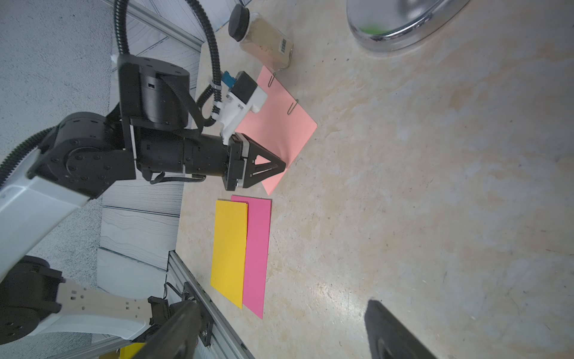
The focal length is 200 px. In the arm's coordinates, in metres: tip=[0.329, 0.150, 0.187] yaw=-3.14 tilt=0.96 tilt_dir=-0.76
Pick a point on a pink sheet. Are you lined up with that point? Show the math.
Pink sheet: pixel (258, 205)
Spot straight below the gripper: (402, 259)
Error right in the image: about -0.249 m
Error up in the image: about 0.064 m
Image right, in the arm's axes = (cos(yaw), sin(yaw)) = (cos(-3.14), sin(-3.14)) = (-1.000, -0.002)
Image up, in the arm's axes = (-sin(yaw), cos(yaw)) = (0.002, -1.000)
Move = error right * image right + error up * image up = -0.249 * (-1.000, -0.002) + 0.064 * (0.002, -1.000) = (0.249, -0.064) m
Target = tip + move = (0.329, 0.150) + (0.249, -0.064) = (0.578, 0.086) m
Distance to move = sqrt(0.249^2 + (-0.064)^2) = 0.257 m
Lined up (within 0.02 m)? 0.257 >= 0.02, so no
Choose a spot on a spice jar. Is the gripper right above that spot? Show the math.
Spice jar: pixel (262, 40)
Spot straight below the gripper: (402, 259)
Error right in the image: about -0.156 m
Error up in the image: about 0.295 m
Image right, in the arm's axes = (cos(yaw), sin(yaw)) = (cos(-3.14), sin(-3.14)) = (-1.000, -0.002)
Image up, in the arm's axes = (-sin(yaw), cos(yaw)) = (0.002, -1.000)
Move = error right * image right + error up * image up = -0.156 * (-1.000, -0.002) + 0.295 * (0.002, -1.000) = (0.157, -0.295) m
Target = tip + move = (0.329, 0.150) + (0.157, -0.295) = (0.486, -0.145) m
Distance to move = sqrt(0.157^2 + (-0.295)^2) = 0.334 m
Lined up (within 0.02 m)? 0.334 >= 0.02, so no
